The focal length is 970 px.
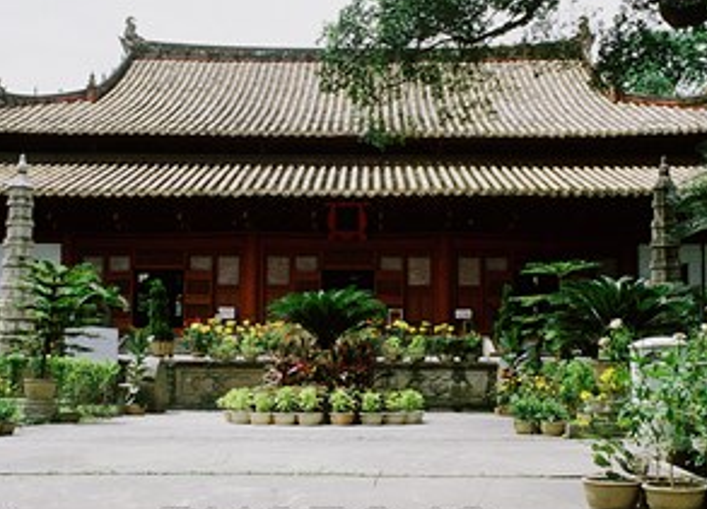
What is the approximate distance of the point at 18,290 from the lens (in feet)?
47.0

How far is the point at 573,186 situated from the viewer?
727 inches

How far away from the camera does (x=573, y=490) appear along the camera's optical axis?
6.72 m

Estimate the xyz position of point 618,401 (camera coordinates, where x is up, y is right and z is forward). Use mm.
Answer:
(-1443, 2602, 9367)

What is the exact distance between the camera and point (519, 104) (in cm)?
2301

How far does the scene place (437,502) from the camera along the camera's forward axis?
6212 millimetres

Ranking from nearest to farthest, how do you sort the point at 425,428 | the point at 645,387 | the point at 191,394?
the point at 645,387 < the point at 425,428 < the point at 191,394

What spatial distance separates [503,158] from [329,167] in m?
3.87

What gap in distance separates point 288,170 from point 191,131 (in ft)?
7.99

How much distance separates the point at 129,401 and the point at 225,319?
5.50 metres

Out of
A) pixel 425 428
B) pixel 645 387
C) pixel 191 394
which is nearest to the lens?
pixel 645 387

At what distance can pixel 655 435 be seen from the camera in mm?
6339

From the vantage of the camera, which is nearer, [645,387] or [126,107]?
[645,387]

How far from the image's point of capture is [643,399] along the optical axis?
6.55 metres

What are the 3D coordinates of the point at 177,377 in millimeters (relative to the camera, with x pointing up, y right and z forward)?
(-2041, -2912, 16164)

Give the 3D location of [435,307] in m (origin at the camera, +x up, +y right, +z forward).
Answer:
(-1.10, 1.71, 20.01)

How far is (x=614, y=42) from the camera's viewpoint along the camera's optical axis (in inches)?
522

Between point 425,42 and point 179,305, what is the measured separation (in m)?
9.68

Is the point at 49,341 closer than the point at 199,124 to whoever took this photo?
Yes

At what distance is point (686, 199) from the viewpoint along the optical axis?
40.3 ft

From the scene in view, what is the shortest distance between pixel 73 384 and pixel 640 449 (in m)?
8.81

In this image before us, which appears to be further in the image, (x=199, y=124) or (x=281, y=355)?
(x=199, y=124)

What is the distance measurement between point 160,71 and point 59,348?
13.6 meters
